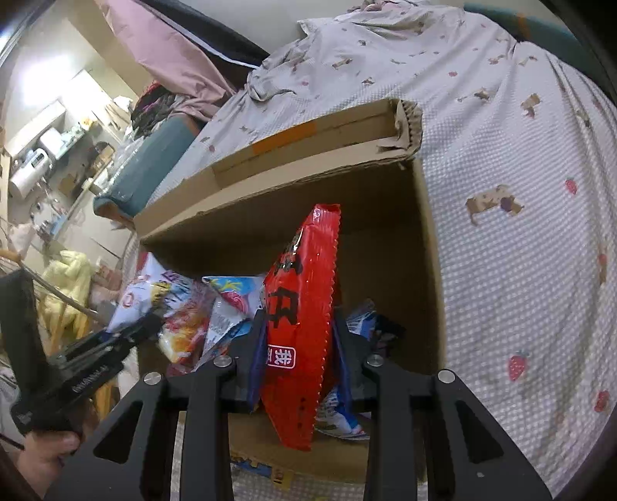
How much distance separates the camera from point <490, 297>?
It's about 160 mm away.
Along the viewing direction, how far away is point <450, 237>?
That's 209 mm.
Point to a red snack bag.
<301, 308>
